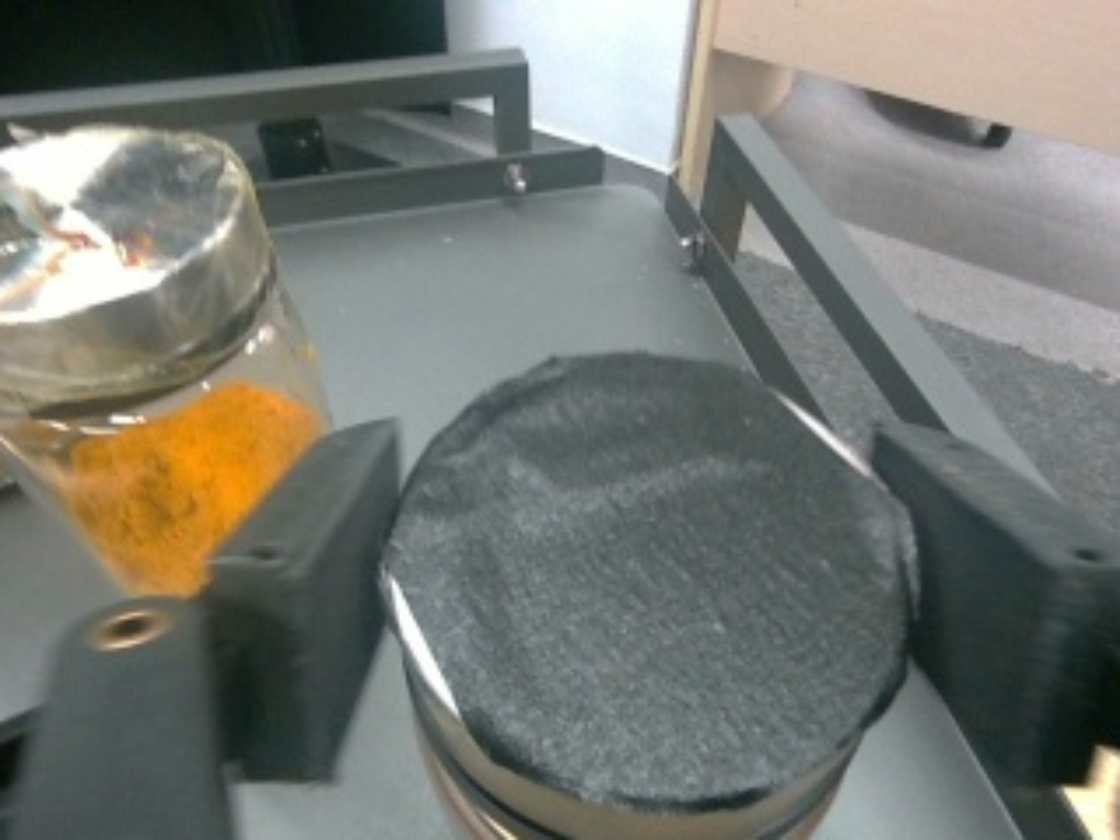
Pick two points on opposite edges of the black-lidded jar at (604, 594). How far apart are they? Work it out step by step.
Actual size ≈ 5.4 cm
Opposite edges: (386, 594), (915, 594)
Size in pixels = 915 − 386 = 529 px
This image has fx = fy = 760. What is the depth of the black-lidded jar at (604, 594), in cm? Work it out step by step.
Distance = focal length × actual size ÷ size in pixels = 760 × 5.4 ÷ 529 = 7.8 cm
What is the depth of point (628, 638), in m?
0.073
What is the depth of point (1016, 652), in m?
0.072
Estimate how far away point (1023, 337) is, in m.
1.466
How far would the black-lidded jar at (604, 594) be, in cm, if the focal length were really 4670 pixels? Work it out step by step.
Distance = focal length × actual size ÷ size in pixels = 4670 × 5.4 ÷ 529 = 47.7 cm
